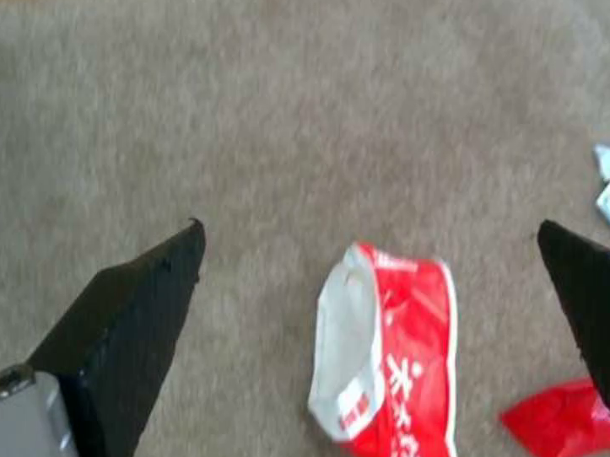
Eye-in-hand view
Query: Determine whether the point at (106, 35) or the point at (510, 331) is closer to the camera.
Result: the point at (510, 331)
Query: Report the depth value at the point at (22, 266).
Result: around 31.8 centimetres
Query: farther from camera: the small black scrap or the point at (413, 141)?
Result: not in this picture
